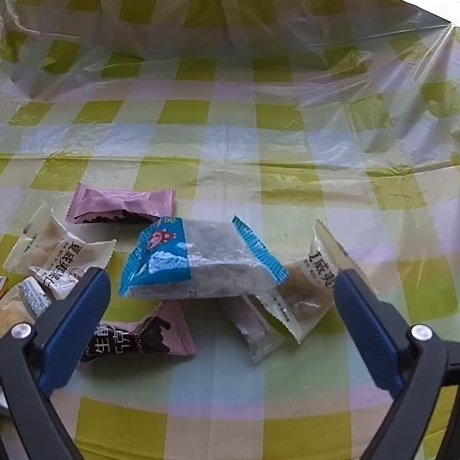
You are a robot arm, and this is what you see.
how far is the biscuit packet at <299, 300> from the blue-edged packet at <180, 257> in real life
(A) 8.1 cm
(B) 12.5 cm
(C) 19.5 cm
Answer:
A
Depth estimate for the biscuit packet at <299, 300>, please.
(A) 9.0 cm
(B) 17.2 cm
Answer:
B
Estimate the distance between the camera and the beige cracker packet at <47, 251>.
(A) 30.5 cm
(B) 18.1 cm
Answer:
B
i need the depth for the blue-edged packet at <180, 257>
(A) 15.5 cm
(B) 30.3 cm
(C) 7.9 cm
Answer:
A
